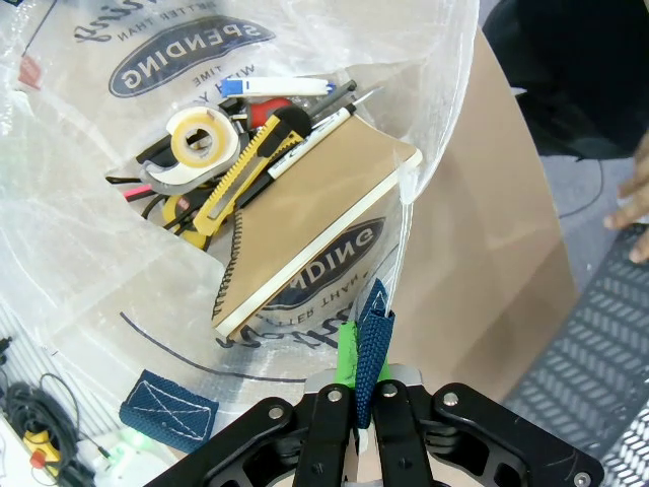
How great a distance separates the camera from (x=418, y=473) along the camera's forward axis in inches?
2.56

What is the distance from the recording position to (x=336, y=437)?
0.079m

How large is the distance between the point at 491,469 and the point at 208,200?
0.205 metres

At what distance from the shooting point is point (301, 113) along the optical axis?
0.207 metres

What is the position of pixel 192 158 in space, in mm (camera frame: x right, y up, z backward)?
(-77, 59, -215)

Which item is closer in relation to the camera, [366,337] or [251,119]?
[366,337]

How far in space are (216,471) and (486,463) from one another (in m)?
0.066

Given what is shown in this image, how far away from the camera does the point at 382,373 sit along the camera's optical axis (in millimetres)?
108

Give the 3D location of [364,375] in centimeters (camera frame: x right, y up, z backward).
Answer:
(1.4, -3.5, -10.2)

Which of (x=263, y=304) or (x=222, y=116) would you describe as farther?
(x=222, y=116)

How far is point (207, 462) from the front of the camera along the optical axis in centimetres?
7.3

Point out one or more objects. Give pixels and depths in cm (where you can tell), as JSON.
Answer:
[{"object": "tape dispenser", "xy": [198, 142], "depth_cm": 21.3}, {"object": "pen", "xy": [279, 85], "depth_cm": 20.5}, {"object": "yellow utility knife", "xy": [244, 167], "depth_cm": 21.8}, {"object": "spiral notebook", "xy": [305, 233]}]

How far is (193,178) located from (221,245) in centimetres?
4.7

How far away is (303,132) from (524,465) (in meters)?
0.198

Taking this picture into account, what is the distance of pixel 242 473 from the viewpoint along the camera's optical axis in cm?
7.7

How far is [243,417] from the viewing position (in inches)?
3.48

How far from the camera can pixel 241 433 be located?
0.083 metres
